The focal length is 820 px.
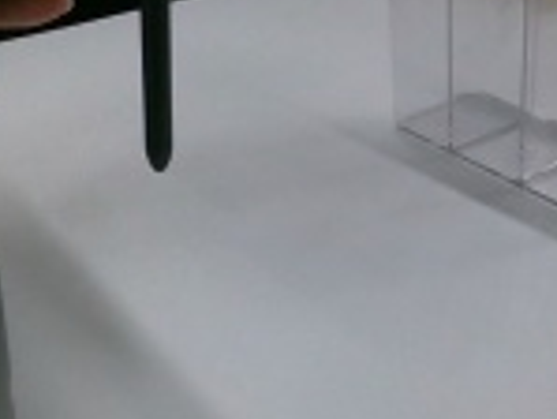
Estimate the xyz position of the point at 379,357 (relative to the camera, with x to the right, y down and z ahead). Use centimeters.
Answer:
(3.1, 4.5, 24.4)

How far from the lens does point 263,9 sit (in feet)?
1.882

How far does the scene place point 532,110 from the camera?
0.298m

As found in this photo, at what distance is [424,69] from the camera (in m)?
0.347

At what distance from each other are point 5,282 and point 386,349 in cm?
14.9

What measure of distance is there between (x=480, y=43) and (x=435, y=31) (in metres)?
0.027

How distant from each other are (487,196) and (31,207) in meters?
0.192

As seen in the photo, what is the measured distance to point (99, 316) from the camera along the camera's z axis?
28.1cm

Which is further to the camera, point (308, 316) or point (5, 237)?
point (5, 237)

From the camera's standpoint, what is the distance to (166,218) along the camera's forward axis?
33.3 centimetres

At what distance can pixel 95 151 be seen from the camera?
0.400 metres

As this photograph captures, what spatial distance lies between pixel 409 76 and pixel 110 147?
14.8 cm

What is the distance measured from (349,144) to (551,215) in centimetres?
10.6

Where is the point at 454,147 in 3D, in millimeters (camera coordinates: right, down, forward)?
(76, -26, 348)

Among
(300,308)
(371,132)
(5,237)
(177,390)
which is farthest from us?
(371,132)

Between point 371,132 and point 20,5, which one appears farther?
point 371,132

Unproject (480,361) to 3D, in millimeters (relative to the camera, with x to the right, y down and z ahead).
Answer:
(60, 45, 236)

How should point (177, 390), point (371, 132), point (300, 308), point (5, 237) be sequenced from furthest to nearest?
point (371, 132) > point (5, 237) > point (300, 308) > point (177, 390)

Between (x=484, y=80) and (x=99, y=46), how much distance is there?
1.007 ft

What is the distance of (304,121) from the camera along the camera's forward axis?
0.399 metres

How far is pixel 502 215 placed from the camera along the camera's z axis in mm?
305

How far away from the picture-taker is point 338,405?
0.228m

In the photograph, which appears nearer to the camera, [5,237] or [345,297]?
[345,297]
